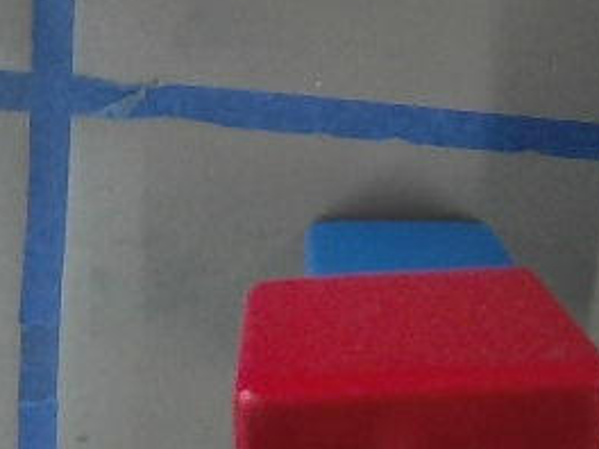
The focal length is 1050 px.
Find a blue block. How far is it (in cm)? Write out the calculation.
Pixel: (336, 246)
Opposite edges: (306, 249), (501, 240)
Size in the image = √((501 - 306)² + (249 - 240)²) = 195 px
Real size ≈ 4.9 cm
Depth = focal length · real size / size in the image = 1050 · 4.9 / 195 = 26.4 cm
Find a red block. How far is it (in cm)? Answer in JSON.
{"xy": [427, 420], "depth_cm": 13.0}
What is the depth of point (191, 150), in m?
0.266
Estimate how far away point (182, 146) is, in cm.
26.5
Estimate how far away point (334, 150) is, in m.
0.268
